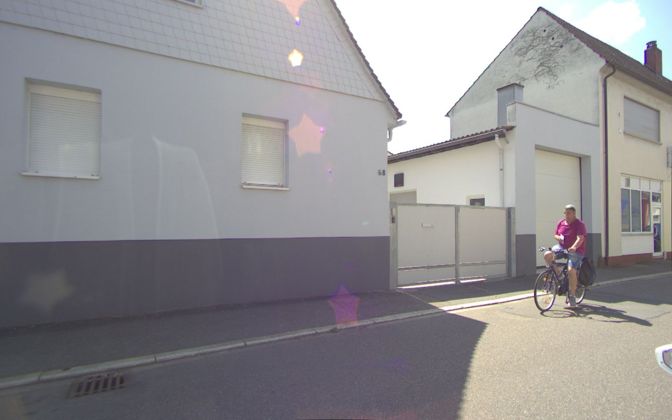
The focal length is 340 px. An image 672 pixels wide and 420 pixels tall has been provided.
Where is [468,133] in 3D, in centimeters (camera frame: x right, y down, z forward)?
(395, -232, 1052)

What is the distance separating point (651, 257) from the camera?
1422 cm

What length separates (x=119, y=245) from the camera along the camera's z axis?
17.0 ft

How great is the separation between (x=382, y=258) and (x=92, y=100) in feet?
19.2

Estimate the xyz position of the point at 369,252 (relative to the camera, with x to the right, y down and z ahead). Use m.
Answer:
(0.65, 0.82, 7.34)

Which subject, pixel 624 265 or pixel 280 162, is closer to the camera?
pixel 280 162

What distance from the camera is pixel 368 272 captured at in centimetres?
736

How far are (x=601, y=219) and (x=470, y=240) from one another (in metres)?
7.03

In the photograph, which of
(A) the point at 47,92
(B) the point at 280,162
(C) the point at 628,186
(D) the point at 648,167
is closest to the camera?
(A) the point at 47,92

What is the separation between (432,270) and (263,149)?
4.82m

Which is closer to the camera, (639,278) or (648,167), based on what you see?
(639,278)

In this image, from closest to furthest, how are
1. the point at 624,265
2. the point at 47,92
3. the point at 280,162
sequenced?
the point at 47,92
the point at 280,162
the point at 624,265

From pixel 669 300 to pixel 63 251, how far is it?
34.6 ft

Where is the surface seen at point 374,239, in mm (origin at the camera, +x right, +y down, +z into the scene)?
(773, 564, 7475)

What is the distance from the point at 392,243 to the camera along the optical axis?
304 inches

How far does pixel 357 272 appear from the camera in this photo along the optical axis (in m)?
7.22

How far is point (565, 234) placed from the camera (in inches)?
262

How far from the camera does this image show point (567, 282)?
6690 mm

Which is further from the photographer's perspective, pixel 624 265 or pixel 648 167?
pixel 648 167

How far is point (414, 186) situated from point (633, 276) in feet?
23.0

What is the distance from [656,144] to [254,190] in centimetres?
1795

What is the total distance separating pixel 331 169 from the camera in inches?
274

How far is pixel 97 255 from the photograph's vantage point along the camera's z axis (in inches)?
197
